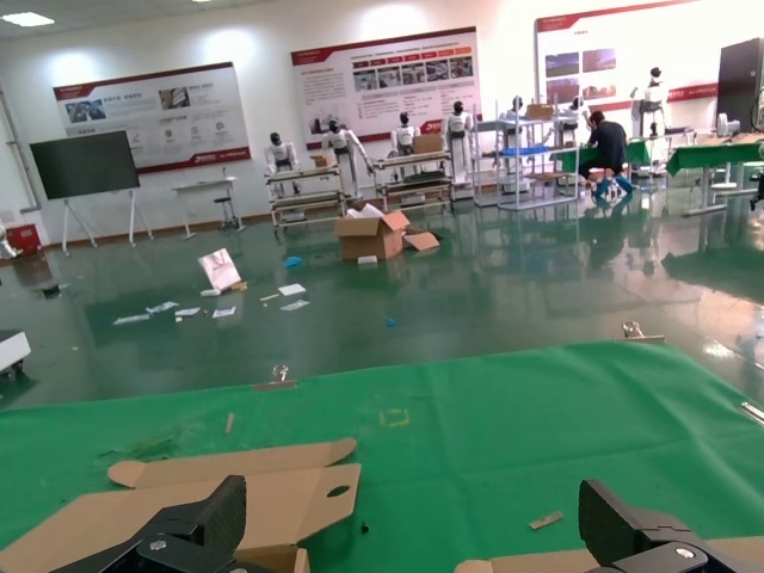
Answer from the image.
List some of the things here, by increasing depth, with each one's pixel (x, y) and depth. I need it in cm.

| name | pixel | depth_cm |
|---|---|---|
| open cardboard box | [294, 493] | 48.3 |
| white paper bag | [219, 266] | 381.9 |
| open cardboard box | [381, 238] | 415.9 |
| red box | [24, 238] | 624.0 |
| humanoid robot | [574, 130] | 629.5 |
| wall poster board | [601, 56] | 634.4 |
| black display screen | [102, 162] | 637.6 |
| humanoid robot | [456, 128] | 655.6 |
| wall poster board | [183, 118] | 656.8 |
| humanoid robot | [344, 142] | 667.4 |
| humanoid robot | [281, 156] | 673.0 |
| wall poster board | [365, 86] | 674.8 |
| humanoid robot | [402, 137] | 677.5 |

